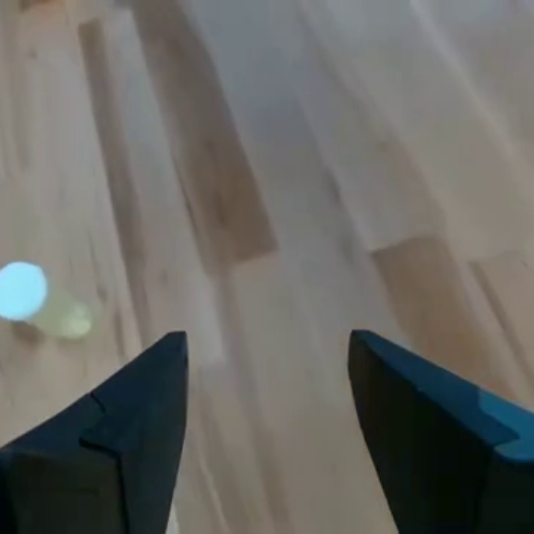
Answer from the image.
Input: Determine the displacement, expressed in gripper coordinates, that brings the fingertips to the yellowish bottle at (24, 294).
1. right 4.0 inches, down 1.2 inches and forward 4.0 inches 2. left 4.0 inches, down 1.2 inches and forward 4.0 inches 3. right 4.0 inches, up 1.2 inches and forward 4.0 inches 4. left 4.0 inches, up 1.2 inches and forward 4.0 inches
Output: 2. left 4.0 inches, down 1.2 inches and forward 4.0 inches
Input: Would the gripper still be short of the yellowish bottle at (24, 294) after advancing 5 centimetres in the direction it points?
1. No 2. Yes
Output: 2. Yes
